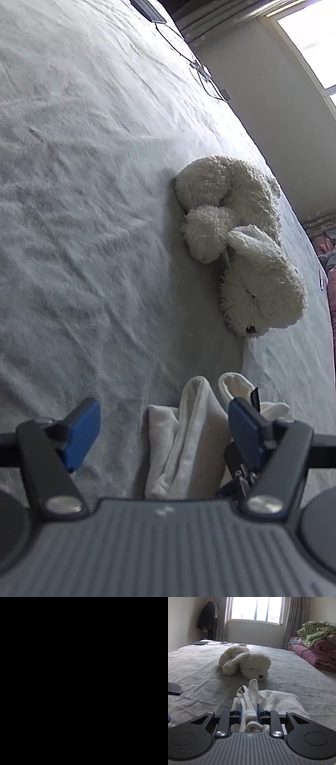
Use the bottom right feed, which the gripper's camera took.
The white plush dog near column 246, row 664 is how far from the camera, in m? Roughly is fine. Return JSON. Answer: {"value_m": 0.37}
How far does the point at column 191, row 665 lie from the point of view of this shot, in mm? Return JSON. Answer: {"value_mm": 465}
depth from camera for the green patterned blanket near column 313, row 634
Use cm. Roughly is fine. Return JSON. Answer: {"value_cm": 80}
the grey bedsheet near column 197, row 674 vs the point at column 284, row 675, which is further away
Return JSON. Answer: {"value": "point at column 284, row 675"}
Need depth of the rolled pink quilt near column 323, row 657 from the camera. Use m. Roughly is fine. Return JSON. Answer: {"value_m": 0.73}
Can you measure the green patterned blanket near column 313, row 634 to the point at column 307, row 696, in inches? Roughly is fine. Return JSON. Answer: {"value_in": 34}
